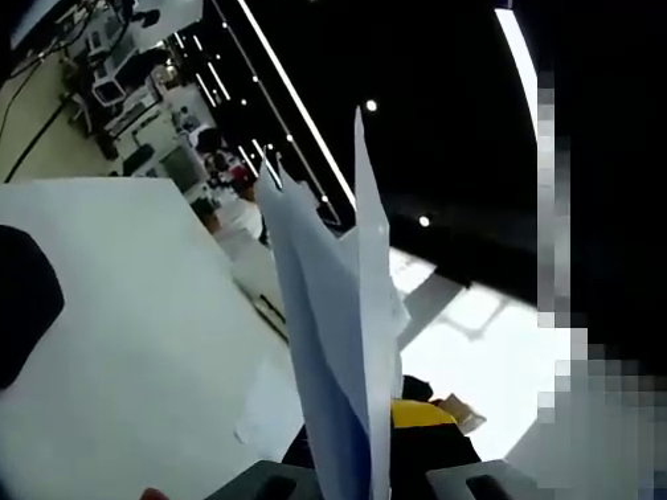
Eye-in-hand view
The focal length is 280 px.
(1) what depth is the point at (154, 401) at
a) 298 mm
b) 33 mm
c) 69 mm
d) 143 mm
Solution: d
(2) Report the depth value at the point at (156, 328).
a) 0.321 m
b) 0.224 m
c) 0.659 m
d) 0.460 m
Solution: b
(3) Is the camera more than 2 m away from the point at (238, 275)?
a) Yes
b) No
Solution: b
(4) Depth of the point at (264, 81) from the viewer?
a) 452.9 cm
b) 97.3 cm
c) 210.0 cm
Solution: a
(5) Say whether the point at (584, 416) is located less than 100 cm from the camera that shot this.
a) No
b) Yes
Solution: a
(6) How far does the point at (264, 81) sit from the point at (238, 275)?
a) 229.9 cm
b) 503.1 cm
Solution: b
